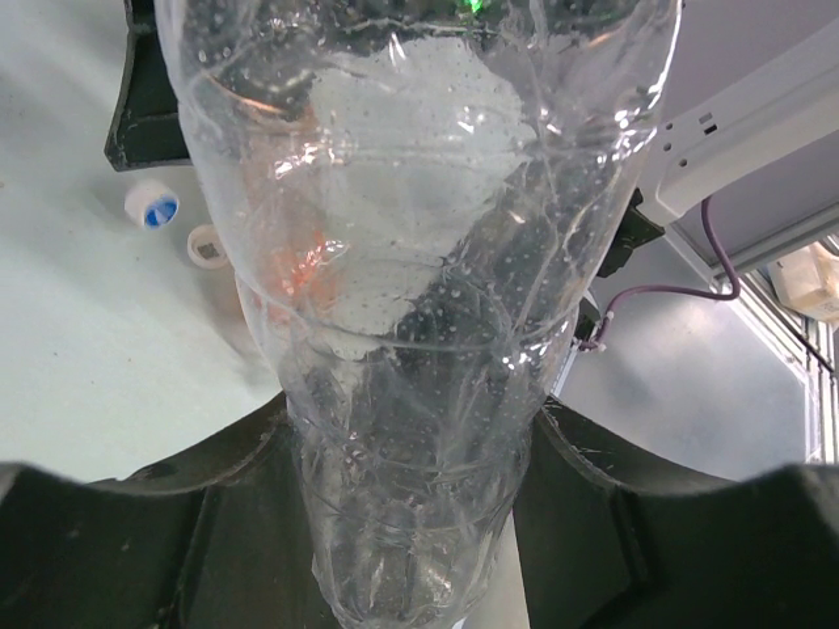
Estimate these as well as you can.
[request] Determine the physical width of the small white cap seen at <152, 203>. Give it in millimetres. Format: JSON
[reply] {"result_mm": 35}
